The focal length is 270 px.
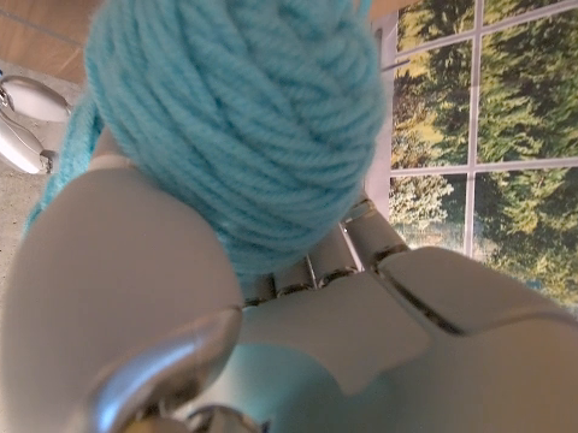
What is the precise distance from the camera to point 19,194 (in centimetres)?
61.7

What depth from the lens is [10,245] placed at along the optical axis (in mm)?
600

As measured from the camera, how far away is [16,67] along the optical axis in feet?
2.00

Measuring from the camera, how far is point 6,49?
549mm
